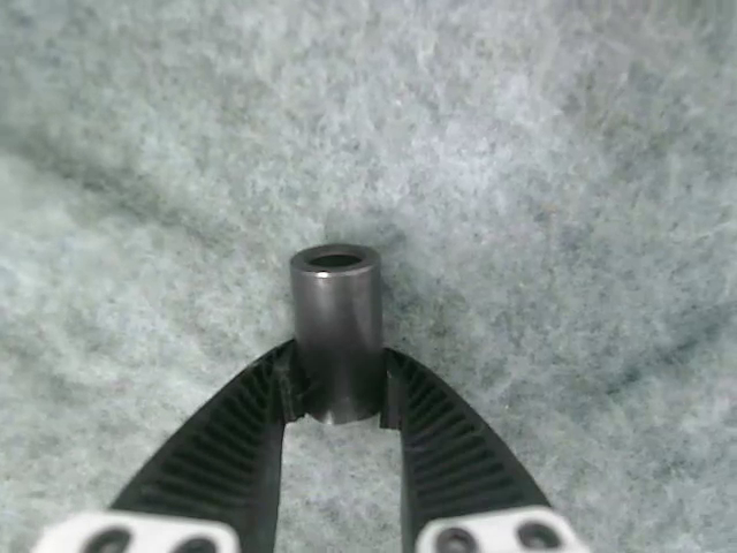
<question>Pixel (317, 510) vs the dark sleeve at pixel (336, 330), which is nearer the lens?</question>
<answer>dark sleeve at pixel (336, 330)</answer>
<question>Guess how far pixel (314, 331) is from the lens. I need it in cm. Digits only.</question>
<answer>10.4</answer>
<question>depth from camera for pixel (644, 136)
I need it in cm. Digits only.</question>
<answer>11.5</answer>
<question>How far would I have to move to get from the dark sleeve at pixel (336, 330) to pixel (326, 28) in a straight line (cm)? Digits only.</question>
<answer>6.1</answer>
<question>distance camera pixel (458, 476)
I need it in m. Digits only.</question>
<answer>0.086</answer>
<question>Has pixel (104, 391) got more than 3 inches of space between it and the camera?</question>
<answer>Yes</answer>
